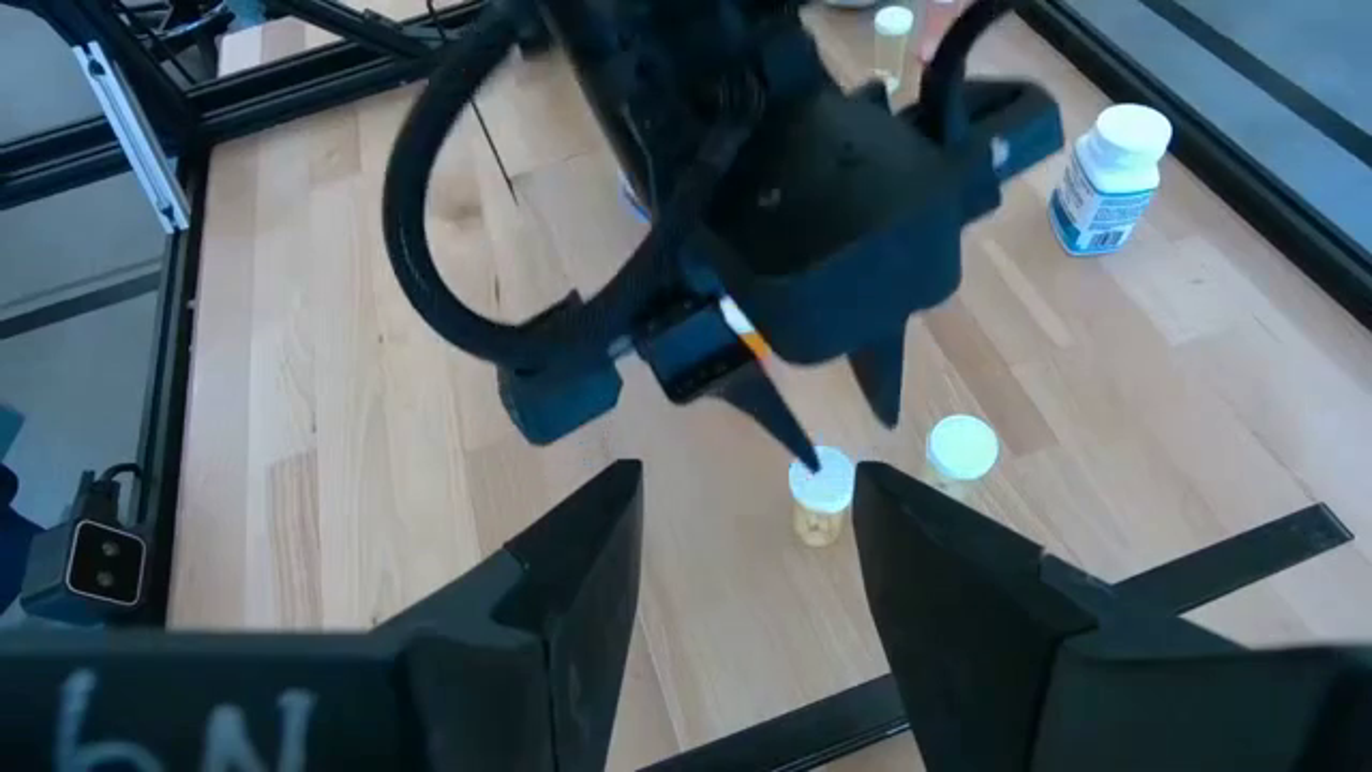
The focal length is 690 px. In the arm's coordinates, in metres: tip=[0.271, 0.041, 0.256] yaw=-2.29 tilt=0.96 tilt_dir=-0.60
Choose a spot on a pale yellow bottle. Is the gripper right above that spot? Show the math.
Pale yellow bottle: at (822, 492)
Spot straight below the gripper: (799, 713)
Gap right in the picture ≈ 0.018 m
Gap up in the picture ≈ 0.073 m
Picture right, in the arm's axes = (cos(yaw), sin(yaw)) = (cos(-2.29), sin(-2.29)) = (-0.659, -0.752)
Picture up, in the arm's axes = (-sin(yaw), cos(yaw)) = (0.752, -0.659)
Move = gap right · picture right + gap up · picture up = 0.018 · (-0.659, -0.752) + 0.073 · (0.752, -0.659) = (0.043, -0.062) m
Target = tip + move = (0.271, 0.041) + (0.043, -0.062) = (0.314, -0.021) m
Distance to move = √(0.043² + (-0.062)²) = 0.075 m
Lined up (within 0.02 m)? 0.075 ≥ 0.02, so no
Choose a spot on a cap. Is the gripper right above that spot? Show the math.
Cap: at (1130, 127)
Spot straight below the gripper: (799, 713)
Gap right in the picture ≈ 0.218 m
Gap up in the picture ≈ 0.295 m
Picture right, in the arm's axes = (cos(yaw), sin(yaw)) = (cos(-2.29), sin(-2.29)) = (-0.659, -0.752)
Picture up, in the arm's axes = (-sin(yaw), cos(yaw)) = (0.752, -0.659)
Move = gap right · picture right + gap up · picture up = 0.218 · (-0.659, -0.752) + 0.295 · (0.752, -0.659) = (0.078, -0.358) m
Target = tip + move = (0.271, 0.041) + (0.078, -0.358) = (0.349, -0.317) m
Distance to move = √(0.078² + (-0.358)²) = 0.366 m
Lined up (within 0.02 m)? 0.366 ≥ 0.02, so no
